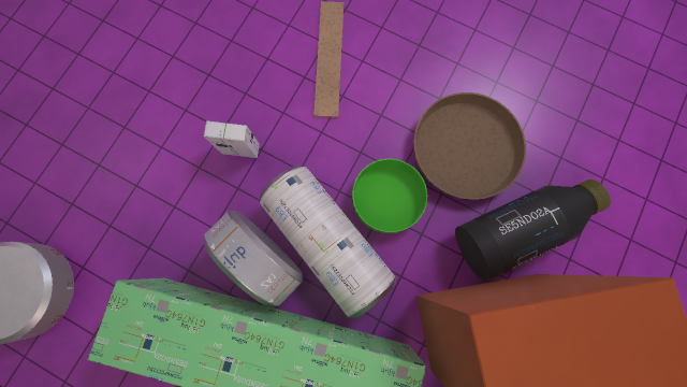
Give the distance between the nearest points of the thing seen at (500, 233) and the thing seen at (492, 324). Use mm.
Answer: 4
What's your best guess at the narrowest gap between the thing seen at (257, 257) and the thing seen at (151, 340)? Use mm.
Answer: 6
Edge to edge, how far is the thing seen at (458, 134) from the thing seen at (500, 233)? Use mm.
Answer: 12
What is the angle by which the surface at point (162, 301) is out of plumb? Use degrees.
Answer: 90
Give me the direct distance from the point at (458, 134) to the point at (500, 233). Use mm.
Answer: 114
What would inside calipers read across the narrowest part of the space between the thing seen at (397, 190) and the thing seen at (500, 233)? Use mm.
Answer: 32
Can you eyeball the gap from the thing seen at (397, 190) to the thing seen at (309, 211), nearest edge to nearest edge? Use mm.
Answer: 10
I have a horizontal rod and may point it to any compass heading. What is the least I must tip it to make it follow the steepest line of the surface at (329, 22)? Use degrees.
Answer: 0
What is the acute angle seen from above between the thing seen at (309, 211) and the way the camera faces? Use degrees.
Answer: 39
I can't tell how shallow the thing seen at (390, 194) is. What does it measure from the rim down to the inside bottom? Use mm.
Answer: 18
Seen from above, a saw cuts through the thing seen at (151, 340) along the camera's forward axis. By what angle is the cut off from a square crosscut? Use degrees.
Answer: 15
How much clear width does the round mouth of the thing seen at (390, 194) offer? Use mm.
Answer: 67
